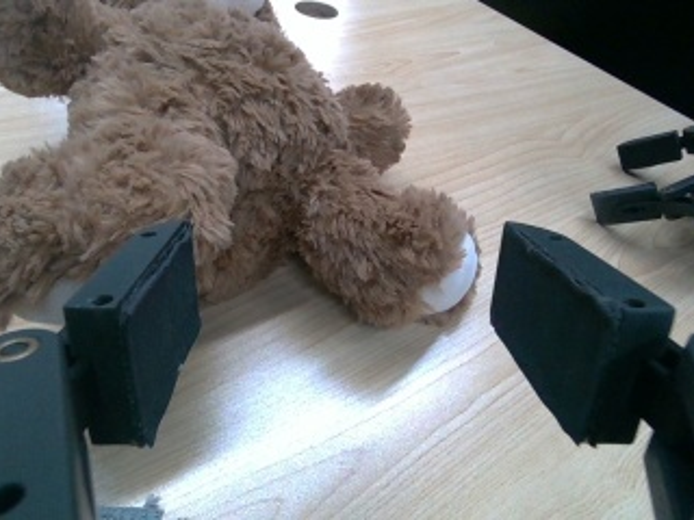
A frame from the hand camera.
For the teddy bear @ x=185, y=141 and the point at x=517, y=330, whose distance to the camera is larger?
The teddy bear @ x=185, y=141.
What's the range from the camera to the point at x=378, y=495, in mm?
194 millimetres.
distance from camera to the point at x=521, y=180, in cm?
36.9 centimetres.
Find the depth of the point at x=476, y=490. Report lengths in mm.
203 millimetres.
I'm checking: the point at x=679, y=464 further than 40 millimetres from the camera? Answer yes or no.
Yes.
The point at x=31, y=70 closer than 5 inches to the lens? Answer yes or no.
No.
